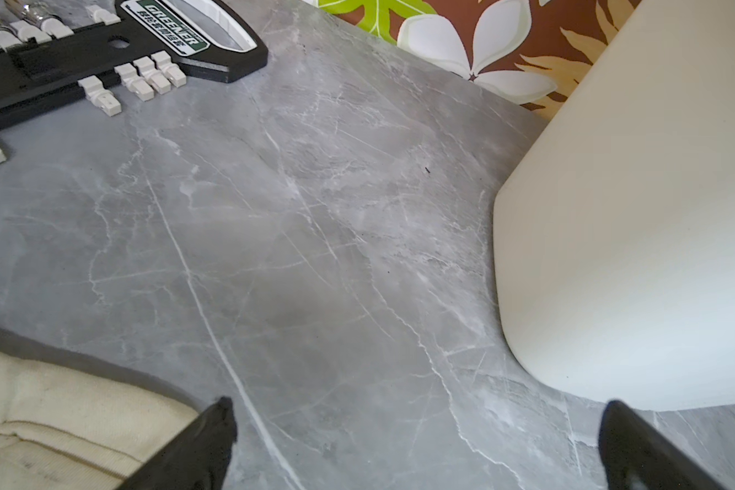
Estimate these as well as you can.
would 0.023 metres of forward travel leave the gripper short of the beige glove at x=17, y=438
Yes
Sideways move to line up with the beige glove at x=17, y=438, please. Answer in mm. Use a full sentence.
Measured left/right from the fingertips, the beige glove at x=17, y=438 sits 176 millimetres to the left.
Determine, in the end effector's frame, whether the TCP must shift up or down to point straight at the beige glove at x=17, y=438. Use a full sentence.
For pointing at the beige glove at x=17, y=438, the required vertical shift in gripper coordinates is down.
